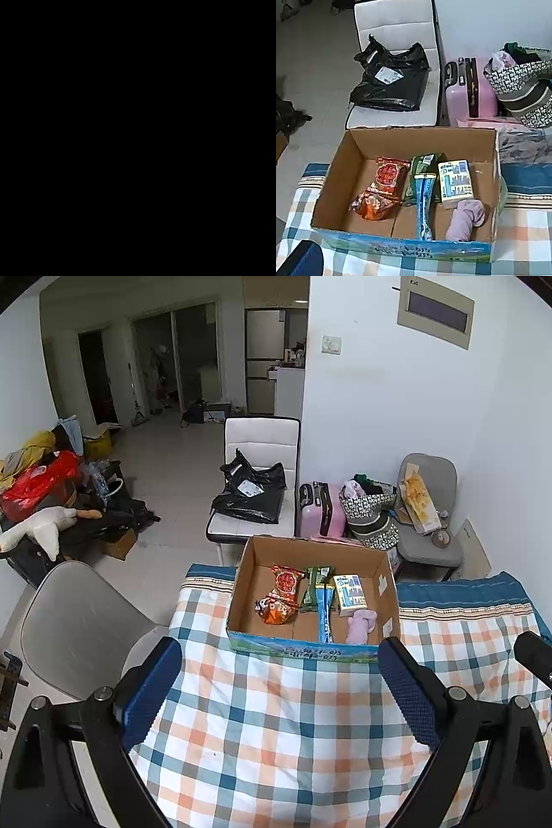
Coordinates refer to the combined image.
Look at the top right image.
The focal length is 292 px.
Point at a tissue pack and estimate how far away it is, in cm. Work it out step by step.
Pixel: (455, 181)
Edges: (439, 186), (471, 180)
Span in the image = sqrt((471 - 439)**2 + (186 - 180)**2) = 33 px
Physical span ~ 6.5 cm
Distance from the camera = focal length * physical span / span in the image = 292 * 6.5 / 33 = 57.5 cm
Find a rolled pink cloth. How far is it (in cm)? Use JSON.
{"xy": [467, 217], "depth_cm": 54.0}
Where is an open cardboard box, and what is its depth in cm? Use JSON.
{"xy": [337, 184], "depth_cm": 59.8}
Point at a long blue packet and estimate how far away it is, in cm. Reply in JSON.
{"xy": [424, 205], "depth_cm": 57.5}
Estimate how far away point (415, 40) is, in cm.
133.3
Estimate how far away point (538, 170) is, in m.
0.65
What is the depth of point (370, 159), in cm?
71.1
